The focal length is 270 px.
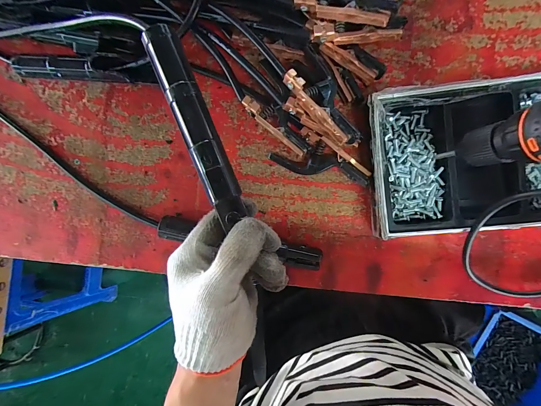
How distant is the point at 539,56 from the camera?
0.302 metres

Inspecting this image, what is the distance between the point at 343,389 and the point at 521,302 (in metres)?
0.238

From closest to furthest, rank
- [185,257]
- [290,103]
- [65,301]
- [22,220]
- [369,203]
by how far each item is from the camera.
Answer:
1. [185,257]
2. [290,103]
3. [369,203]
4. [22,220]
5. [65,301]

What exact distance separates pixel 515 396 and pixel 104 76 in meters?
1.523

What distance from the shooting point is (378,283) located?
32.4 cm

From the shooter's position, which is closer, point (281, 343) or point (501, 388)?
point (281, 343)

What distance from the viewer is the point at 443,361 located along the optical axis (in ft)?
1.141

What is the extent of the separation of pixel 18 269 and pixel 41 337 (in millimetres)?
655

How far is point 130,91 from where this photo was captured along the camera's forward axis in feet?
1.159

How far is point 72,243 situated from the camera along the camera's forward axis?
36.2 centimetres

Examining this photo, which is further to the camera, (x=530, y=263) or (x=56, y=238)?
(x=56, y=238)

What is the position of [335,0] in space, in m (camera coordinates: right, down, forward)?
(0.064, -0.199, 0.264)

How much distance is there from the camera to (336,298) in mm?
398

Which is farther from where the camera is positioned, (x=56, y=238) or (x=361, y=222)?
(x=56, y=238)

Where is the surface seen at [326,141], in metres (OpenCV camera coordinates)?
(0.065, -0.072, 0.314)

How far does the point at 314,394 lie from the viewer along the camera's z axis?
0.268m

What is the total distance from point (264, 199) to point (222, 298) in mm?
159

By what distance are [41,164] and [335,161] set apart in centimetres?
39.1

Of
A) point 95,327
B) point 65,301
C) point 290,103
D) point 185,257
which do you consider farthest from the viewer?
point 95,327

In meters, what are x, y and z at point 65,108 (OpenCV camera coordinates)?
(-0.276, -0.127, 0.362)

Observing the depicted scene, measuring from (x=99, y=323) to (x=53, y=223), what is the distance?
977 mm

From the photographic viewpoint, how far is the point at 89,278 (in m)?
0.986

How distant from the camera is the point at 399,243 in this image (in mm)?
319
